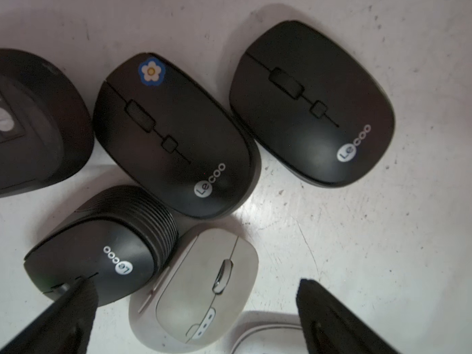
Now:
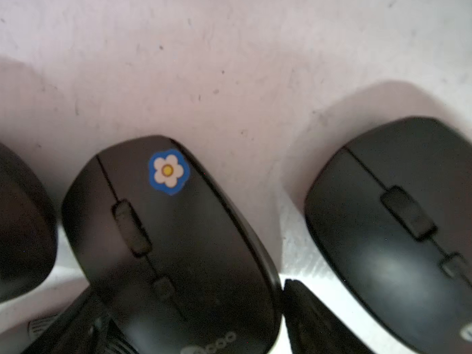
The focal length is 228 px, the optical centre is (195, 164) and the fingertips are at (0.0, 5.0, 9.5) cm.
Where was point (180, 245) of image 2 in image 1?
[172, 116]
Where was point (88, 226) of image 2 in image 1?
[111, 127]
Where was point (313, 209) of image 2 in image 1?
[234, 100]
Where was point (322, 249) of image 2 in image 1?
[245, 124]
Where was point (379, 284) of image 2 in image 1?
[282, 138]
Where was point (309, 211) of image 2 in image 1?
[232, 102]
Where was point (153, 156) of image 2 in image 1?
[140, 65]
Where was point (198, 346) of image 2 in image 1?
[203, 179]
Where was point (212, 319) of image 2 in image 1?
[207, 158]
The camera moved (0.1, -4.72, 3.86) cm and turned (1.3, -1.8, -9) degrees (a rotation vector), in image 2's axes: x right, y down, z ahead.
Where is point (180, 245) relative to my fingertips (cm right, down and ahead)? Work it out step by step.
In image 1: (172, 116)
Lens distortion: small
With the camera's turn undone = (172, 116) rotated by (-1.3, 1.8, 9) degrees = (187, 119)
Shift in y = 119 - 245 = -126 px
Pixels from centre = 119 - 164 = -45 px
Depth = (focal length * move down - pixels from centre * move ahead) / shift = (228 * (-4.72) - (-45) * 3.86) / (-126) = (-1076.16 - (-173.7)) / (-126) = -902.46 / (-126) = 7.2 cm
Right of the camera ≈ -0.5 cm
Down from the camera ≈ 2.4 cm
From the fingertips = (right, down, depth) - fingertips = (-0.5, 2.4, 7.2) - (0.0, 5.0, 9.5) = (-0.5, -2.6, -2.3) cm
If I closed now, would that point be between the fingertips? no
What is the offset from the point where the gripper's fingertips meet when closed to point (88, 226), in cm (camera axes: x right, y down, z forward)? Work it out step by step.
In image 1: (111, 127)
Lens distortion: small
With the camera's turn undone = (111, 127) rotated by (-1.3, 1.8, 9) degrees = (126, 121)
Shift in y = 121 - 226 = -105 px
Pixels from centre = 121 - 164 = -43 px
Depth = (focal length * move down - pixels from centre * move ahead) / shift = (228 * (-4.72) - (-43) * 3.86) / (-105) = (-1076.16 - (-165.98)) / (-105) = -910.18 / (-105) = 8.7 cm
Right of the camera ≈ -4.1 cm
Down from the camera ≈ 2.2 cm
From the fingertips = (right, down, depth) - fingertips = (-4.1, 2.2, 8.7) - (0.0, 5.0, 9.5) = (-4.1, -2.8, -0.8) cm
If I closed now, would that point be between the fingertips? no
